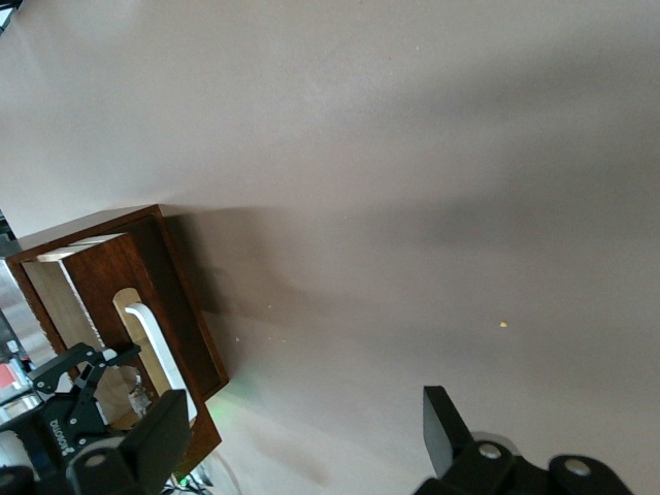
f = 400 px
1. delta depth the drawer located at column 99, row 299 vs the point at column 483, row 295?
Approximately 5.9 inches.
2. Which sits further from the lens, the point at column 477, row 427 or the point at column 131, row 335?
The point at column 131, row 335.
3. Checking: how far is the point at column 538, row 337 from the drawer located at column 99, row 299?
Approximately 19.0 inches.
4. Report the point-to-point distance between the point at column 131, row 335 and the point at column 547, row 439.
Approximately 19.0 inches.
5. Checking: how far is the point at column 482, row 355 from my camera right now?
Approximately 14.3 inches.
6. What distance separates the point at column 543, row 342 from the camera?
Approximately 12.6 inches.
